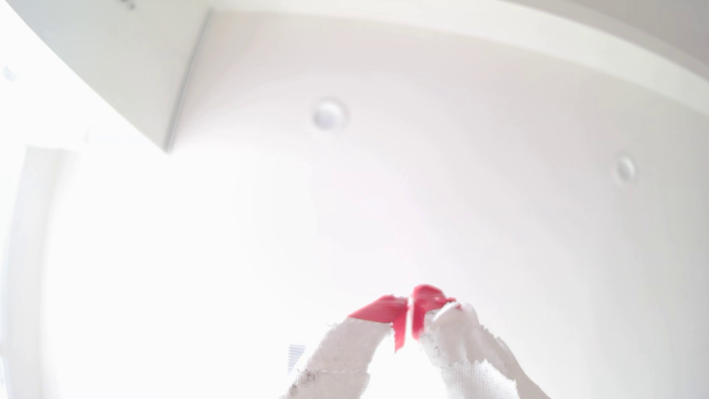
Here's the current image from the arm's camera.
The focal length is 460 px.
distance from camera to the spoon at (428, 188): not in frame
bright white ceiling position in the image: (422, 96)
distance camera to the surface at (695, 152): 26.7 in
